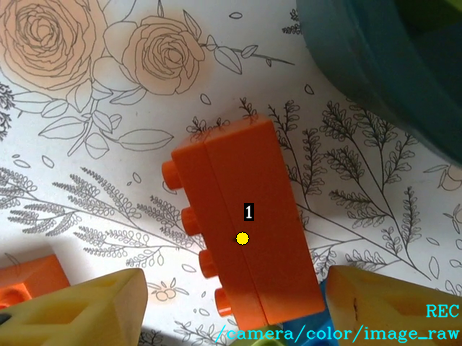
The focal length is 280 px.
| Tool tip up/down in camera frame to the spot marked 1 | Up. |
